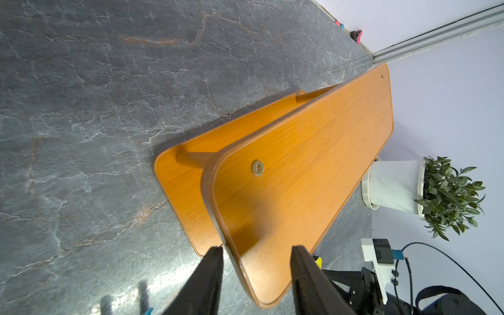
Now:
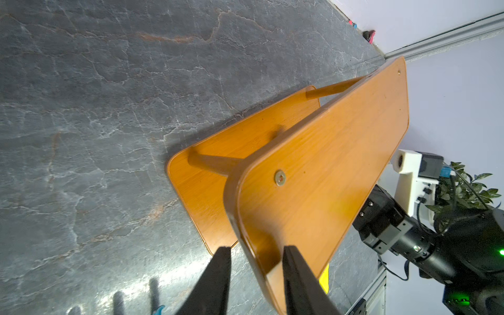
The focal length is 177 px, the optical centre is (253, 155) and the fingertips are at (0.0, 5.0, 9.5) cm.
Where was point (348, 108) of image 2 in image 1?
[329, 107]
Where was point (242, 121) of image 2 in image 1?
[231, 122]
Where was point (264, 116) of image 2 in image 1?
[254, 117]
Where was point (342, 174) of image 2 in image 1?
[322, 170]
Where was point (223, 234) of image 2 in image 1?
[210, 234]
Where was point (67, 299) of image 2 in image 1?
[51, 305]
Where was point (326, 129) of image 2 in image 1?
[305, 127]
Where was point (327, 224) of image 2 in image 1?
[309, 217]
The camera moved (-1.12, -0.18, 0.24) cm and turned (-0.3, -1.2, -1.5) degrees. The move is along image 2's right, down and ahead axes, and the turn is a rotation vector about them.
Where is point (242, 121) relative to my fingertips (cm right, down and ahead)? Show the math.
Match in image 1: (231, 122)
Lens distortion: small
With the camera's turn undone = (231, 122) rotated by (0.3, 1.2, 1.5) degrees = (236, 121)
Shift in x = 236 − 242 = -6 px, too small to triangulate
Depth by eye ≈ 24.1 cm
Right of the camera ≈ -1.5 cm
Down from the camera ≈ -4.4 cm
From the fingertips = (right, down, depth) − fingertips = (-1.5, -4.4, 24.1) − (0.0, 5.0, 9.5) = (-1.5, -9.4, 14.6) cm
Between the fingers? no
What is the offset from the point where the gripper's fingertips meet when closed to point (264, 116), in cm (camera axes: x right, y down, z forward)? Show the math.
Match in image 1: (254, 117)
Lens distortion: small
With the camera's turn undone = (254, 117) rotated by (0.3, 1.2, 1.5) degrees = (259, 116)
Shift in x = 259 − 264 = -5 px, too small to triangulate
Depth by eye ≈ 26.4 cm
Right of the camera ≈ 1.6 cm
Down from the camera ≈ -5.5 cm
From the fingertips = (right, down, depth) − fingertips = (1.6, -5.5, 26.4) − (0.0, 5.0, 9.5) = (1.6, -10.5, 16.9) cm
Between the fingers? no
